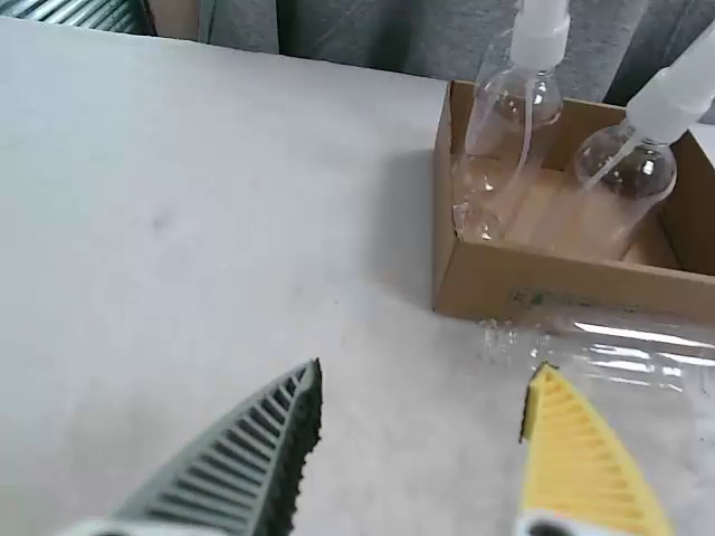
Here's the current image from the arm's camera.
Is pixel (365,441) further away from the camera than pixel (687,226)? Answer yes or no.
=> No
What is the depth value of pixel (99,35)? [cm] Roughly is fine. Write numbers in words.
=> Forty-one centimetres
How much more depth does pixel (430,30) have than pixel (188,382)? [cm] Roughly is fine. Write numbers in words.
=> Nineteen centimetres
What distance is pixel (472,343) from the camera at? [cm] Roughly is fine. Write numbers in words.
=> Twenty-five centimetres
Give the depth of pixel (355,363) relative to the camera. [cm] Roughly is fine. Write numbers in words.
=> Twenty-three centimetres
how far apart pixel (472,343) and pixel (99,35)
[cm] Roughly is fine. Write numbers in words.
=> Thirty-nine centimetres
